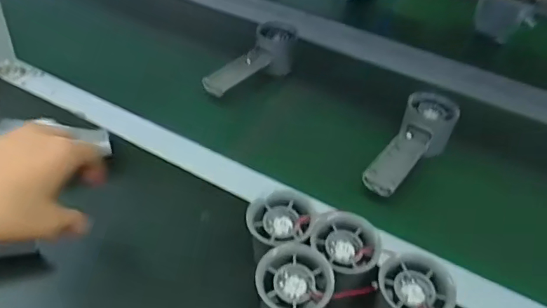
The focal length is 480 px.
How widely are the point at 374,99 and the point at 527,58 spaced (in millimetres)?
391

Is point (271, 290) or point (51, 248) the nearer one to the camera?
point (271, 290)

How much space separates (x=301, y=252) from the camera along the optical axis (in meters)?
0.36

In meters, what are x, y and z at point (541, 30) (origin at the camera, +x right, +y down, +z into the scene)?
(0.485, -0.223, 0.852)

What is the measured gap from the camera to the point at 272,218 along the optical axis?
0.40m

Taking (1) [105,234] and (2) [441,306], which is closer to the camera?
(2) [441,306]

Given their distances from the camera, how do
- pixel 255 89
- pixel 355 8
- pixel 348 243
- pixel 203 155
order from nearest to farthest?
pixel 348 243
pixel 203 155
pixel 255 89
pixel 355 8

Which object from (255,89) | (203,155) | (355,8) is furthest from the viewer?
(355,8)

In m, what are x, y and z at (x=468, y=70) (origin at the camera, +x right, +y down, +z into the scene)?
(0.296, -0.127, 0.718)

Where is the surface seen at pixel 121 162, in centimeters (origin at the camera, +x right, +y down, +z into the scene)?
(-15.5, 0.9, 49.0)

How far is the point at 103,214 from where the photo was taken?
471mm

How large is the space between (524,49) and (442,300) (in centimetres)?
69.5

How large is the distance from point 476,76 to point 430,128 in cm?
24.5

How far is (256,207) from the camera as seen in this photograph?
1.306 ft

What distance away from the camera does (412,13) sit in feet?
3.20

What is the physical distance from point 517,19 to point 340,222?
588 mm

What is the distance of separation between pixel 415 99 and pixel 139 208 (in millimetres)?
330

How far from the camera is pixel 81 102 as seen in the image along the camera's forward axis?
57.2 centimetres

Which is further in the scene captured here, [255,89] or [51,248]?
[255,89]

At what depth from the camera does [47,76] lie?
61.1 centimetres

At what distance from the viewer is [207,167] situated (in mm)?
516

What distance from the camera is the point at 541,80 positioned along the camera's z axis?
0.87m

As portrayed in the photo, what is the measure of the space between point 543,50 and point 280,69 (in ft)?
1.74
